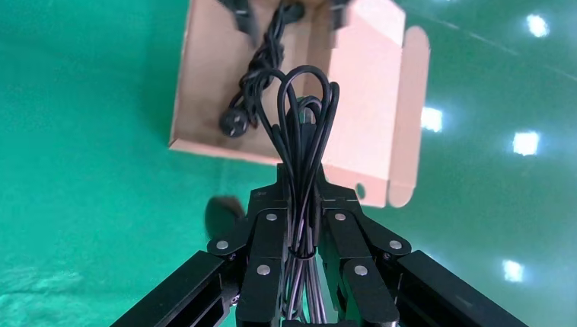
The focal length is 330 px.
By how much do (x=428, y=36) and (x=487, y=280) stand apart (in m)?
0.454

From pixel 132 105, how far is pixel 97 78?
0.043 meters

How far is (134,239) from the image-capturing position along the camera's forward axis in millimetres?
365

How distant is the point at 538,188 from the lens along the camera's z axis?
686mm

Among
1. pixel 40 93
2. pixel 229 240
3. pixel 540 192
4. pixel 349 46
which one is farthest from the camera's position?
pixel 540 192

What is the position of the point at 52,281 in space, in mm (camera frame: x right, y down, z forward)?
(-244, 122, 331)

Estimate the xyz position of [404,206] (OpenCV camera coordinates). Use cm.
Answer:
(18.6, 7.0, 53.4)

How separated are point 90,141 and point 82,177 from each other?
0.131 ft

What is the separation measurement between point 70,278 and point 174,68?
0.256 m

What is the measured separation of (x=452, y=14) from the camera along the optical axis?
587 mm

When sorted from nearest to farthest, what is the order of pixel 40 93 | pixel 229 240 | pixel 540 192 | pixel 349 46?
pixel 229 240 → pixel 40 93 → pixel 349 46 → pixel 540 192

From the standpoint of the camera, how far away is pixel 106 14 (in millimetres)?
359

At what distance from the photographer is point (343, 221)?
0.371 feet

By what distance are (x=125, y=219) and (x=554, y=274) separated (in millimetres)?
839

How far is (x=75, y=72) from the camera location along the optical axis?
34.5 cm

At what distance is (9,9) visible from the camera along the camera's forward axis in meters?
0.323

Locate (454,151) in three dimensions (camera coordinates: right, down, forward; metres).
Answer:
(0.290, -0.021, 0.584)

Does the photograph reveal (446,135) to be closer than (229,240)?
No

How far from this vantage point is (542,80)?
0.697 m

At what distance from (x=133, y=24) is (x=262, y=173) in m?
0.227

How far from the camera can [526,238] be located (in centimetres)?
66.8

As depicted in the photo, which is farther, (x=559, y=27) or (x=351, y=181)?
(x=559, y=27)

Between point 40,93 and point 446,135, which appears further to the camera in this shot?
point 446,135
